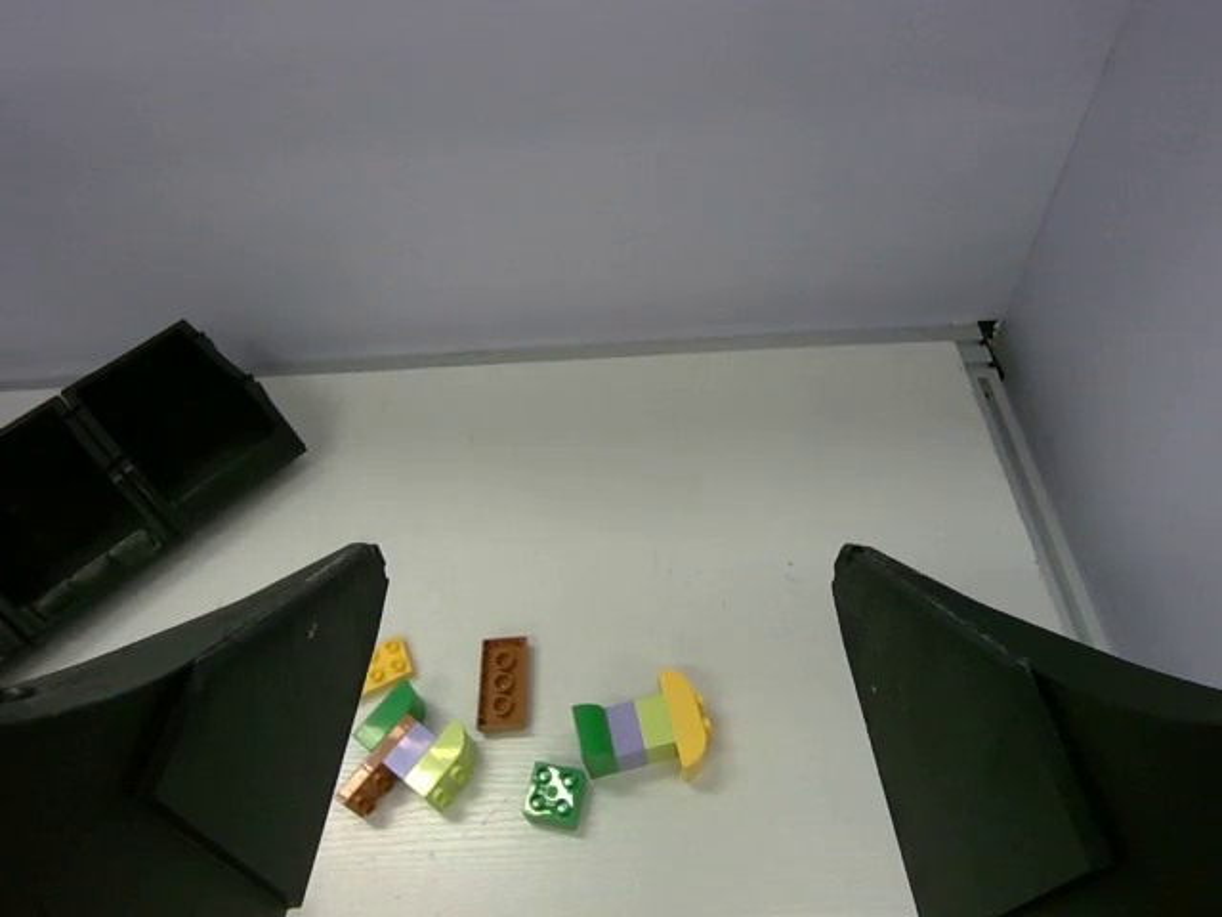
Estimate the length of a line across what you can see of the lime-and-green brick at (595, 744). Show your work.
Physical size ≈ 4.5 cm
Opposite edges: (587, 705), (602, 774)
Apparent size = √((602 - 587)² + (774 - 705)²) = 71 px
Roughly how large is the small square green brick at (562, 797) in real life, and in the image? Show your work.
Physical size ≈ 3.4 cm
Opposite edges: (528, 790), (582, 801)
Apparent size = √((582 - 528)² + (801 - 790)²) = 55 px
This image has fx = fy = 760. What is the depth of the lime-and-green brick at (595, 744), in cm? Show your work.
Distance from the camera = focal length · physical size / apparent size = 760 · 4.5 / 71 = 48.2 cm
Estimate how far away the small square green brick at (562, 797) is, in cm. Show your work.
Distance from the camera = focal length · physical size / apparent size = 760 · 3.4 / 55 = 47.0 cm
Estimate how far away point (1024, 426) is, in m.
0.655
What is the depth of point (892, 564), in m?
0.125
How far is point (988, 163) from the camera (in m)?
0.577
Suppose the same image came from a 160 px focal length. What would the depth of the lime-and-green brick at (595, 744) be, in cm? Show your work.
Distance from the camera = focal length · physical size / apparent size = 160 · 4.5 / 71 = 10.1 cm
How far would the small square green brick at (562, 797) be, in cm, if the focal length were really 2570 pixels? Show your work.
Distance from the camera = focal length · physical size / apparent size = 2570 · 3.4 / 55 = 158.9 cm
